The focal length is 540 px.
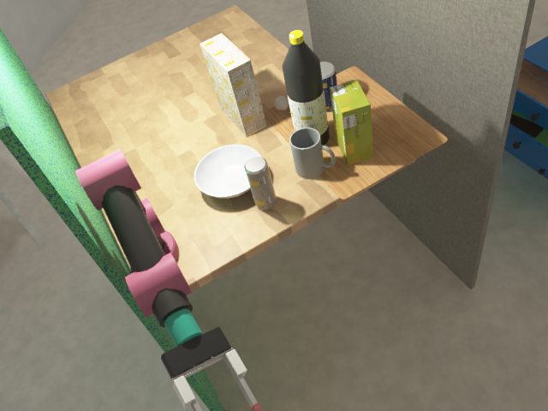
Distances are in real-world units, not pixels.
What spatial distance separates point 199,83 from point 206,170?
407mm

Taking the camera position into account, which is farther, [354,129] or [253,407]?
[354,129]

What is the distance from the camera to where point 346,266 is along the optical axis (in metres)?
2.228

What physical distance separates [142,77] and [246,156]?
1.880ft

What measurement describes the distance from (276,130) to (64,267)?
150.6 centimetres

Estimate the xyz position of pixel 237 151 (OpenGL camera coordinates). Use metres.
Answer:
(-0.094, 0.140, -1.381)

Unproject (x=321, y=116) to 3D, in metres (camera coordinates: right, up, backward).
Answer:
(0.116, 0.219, -1.314)

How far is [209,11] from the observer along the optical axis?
3736 millimetres

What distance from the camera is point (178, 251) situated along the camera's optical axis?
4.076 feet

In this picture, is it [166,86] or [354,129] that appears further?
[166,86]

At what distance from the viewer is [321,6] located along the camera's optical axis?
198.4 cm

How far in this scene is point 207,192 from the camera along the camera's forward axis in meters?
1.315

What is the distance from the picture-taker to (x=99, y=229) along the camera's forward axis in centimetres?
116.5

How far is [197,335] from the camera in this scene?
2.998 feet

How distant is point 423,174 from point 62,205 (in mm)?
1391

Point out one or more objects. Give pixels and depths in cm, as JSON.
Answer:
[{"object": "bowl", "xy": [224, 171], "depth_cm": 138.2}]

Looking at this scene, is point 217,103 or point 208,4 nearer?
point 217,103

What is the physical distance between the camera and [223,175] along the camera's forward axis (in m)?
1.374
